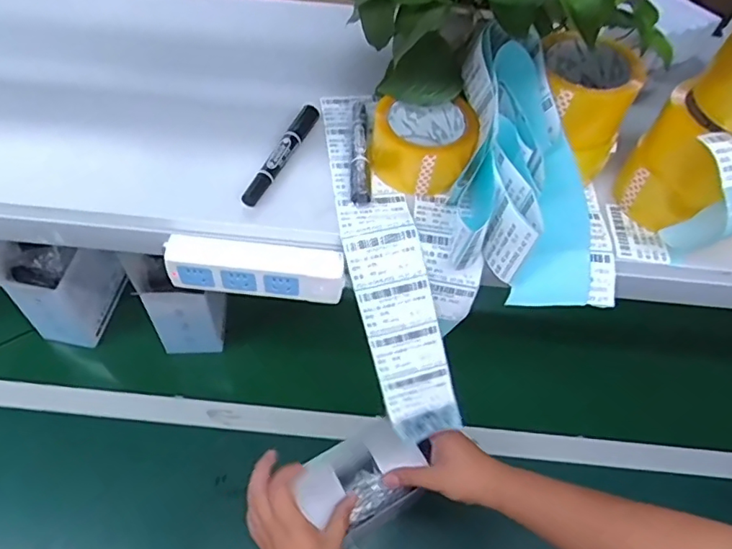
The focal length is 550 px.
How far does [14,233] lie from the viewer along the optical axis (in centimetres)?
54.9

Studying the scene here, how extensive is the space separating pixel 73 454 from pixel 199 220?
52.1cm

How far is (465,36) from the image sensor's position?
0.577 m

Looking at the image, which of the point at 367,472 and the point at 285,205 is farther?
the point at 367,472

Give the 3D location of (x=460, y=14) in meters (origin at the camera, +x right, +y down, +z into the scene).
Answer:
(0.095, -0.263, 0.557)

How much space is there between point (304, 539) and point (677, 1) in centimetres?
76.5

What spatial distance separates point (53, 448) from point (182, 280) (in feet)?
1.592

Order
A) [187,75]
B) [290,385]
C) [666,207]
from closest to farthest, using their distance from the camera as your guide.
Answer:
1. [666,207]
2. [187,75]
3. [290,385]

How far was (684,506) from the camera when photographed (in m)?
0.859

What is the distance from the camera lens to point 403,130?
1.970ft

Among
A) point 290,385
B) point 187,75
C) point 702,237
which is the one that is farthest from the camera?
point 290,385

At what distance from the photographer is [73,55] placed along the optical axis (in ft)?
2.273

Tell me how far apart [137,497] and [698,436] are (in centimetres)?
99.0

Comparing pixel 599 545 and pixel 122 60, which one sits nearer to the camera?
pixel 599 545

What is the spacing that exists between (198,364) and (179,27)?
0.670 m

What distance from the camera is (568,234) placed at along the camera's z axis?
1.574 feet

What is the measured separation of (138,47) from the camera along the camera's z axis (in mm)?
695

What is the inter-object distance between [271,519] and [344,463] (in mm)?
112

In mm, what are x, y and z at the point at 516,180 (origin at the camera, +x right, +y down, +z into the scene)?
(132, -82, 484)

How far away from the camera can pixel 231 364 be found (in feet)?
3.657

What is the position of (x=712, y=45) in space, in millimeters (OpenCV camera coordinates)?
(443, -294, 717)

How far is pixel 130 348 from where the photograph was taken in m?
1.074

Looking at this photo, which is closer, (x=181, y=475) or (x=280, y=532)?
(x=280, y=532)
